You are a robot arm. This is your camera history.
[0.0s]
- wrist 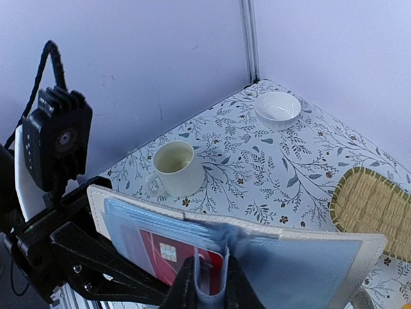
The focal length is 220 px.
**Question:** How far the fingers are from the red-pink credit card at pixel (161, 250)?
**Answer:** about 2.4 cm

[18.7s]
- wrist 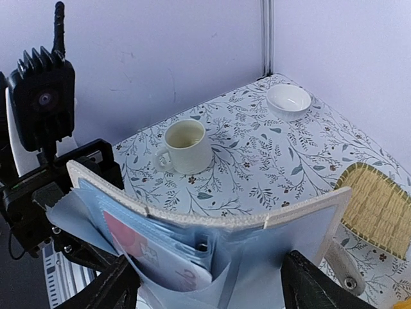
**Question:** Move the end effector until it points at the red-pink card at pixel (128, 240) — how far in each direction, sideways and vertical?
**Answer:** left 3.3 cm, up 2.0 cm

